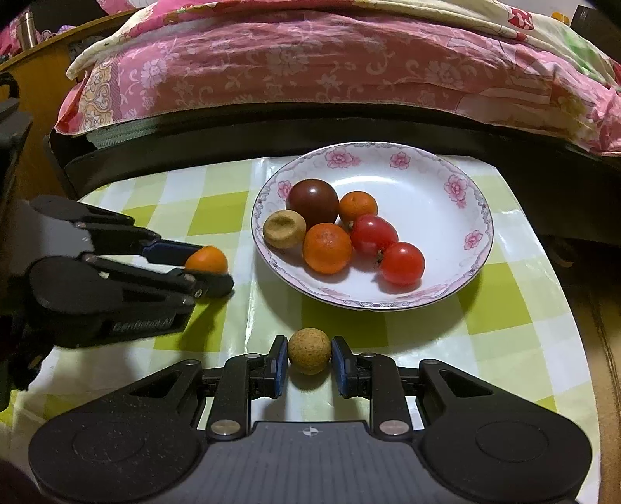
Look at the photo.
The white floral plate at (x=446, y=186) sits toward which compass direction, east or west, if this photo was taken with the camera level and looking north?

east

Suppose the wrist-camera picture is spun 180 degrees. Of the round tan fruit at (x=308, y=350) or the dark plum-coloured tomato at (x=312, y=201), which ends up closer to the image's bottom?

the dark plum-coloured tomato

